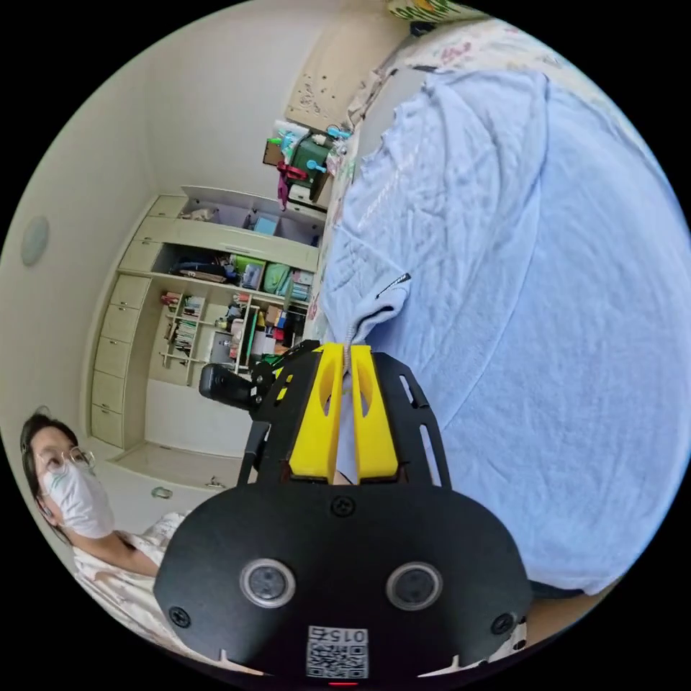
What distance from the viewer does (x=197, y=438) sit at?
238.6 centimetres

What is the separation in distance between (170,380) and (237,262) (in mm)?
1995

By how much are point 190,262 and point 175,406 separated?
2058 millimetres

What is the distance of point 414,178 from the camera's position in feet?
0.777

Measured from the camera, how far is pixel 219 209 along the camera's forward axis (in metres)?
2.426

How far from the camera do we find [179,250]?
2.181 metres

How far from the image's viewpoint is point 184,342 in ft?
7.917

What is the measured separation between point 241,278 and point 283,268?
62.2cm

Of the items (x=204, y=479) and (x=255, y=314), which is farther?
(x=255, y=314)

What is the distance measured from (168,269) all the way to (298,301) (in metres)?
2.026

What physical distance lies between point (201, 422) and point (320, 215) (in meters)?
3.269

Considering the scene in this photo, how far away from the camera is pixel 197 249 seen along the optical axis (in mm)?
2280

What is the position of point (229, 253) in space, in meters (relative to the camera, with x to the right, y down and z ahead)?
(-1.619, -1.372, 2.449)

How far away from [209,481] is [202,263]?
2701 millimetres

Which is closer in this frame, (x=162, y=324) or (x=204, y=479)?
(x=204, y=479)

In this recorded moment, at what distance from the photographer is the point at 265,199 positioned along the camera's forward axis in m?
2.284

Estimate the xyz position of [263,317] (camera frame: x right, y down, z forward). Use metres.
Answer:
(-1.129, -0.464, 2.756)

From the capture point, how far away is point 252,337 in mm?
2466

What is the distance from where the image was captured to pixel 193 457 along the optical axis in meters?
2.142

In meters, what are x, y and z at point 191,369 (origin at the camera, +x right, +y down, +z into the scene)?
(-2.189, 0.276, 2.470)
